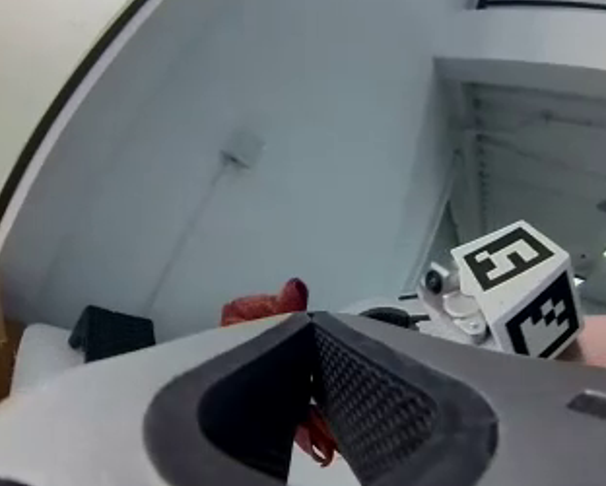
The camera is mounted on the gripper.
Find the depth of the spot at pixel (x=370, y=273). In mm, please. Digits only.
1512
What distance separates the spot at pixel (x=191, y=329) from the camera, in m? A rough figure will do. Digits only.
0.77
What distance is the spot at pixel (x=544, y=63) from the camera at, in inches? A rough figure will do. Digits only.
40
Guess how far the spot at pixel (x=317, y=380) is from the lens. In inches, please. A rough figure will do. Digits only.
4
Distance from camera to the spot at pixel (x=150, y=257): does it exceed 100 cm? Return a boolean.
false
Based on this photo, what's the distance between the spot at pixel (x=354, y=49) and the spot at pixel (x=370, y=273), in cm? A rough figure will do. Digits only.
107
